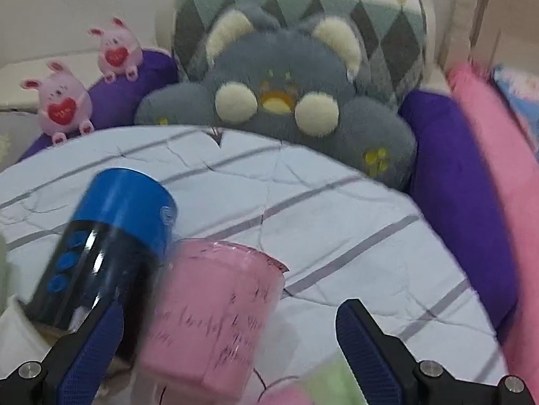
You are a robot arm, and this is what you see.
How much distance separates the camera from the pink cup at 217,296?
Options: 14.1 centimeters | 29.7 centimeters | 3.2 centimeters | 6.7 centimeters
14.1 centimeters
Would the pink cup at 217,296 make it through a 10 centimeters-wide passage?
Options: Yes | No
Yes
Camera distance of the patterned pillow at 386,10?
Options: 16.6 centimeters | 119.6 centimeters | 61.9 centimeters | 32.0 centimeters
61.9 centimeters
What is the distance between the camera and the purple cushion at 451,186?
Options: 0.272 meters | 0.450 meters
0.450 meters
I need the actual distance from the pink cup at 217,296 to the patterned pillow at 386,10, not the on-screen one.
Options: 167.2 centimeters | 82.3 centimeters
82.3 centimeters
